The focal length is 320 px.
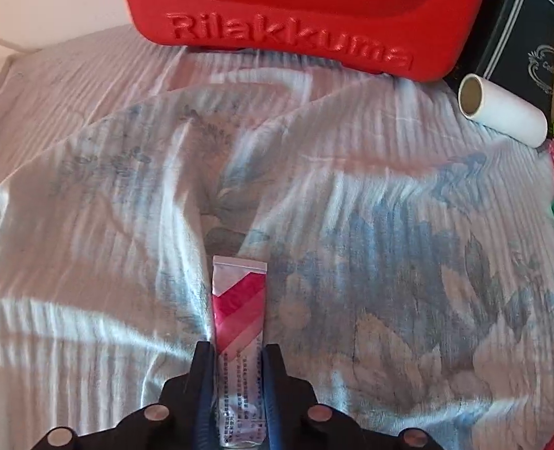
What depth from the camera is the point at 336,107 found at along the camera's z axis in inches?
8.47

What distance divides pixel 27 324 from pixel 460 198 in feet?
0.847

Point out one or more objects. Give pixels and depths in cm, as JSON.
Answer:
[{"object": "small pink-and-white tube", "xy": [238, 336], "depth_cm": 11.3}, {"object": "wrinkled cloth", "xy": [80, 232], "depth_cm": 14.0}]

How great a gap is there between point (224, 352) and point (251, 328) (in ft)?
0.048

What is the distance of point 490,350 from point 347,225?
10.5 cm

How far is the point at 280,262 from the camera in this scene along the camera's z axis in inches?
5.62

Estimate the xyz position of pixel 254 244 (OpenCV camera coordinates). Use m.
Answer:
(-0.011, 0.009, 0.146)

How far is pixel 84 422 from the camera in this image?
92 millimetres

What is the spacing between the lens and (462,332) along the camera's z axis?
5.37 inches

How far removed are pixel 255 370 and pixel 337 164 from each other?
12.2 centimetres

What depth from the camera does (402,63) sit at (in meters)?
0.226

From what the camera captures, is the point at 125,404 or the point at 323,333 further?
the point at 323,333

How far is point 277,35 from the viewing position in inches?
8.71

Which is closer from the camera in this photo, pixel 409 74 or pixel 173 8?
pixel 173 8

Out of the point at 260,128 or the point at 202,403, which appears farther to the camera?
the point at 260,128

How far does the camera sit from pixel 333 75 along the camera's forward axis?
24.6 centimetres

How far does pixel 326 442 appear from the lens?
0.196 feet

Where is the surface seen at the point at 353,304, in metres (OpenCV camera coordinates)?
(0.035, 0.035, 0.138)
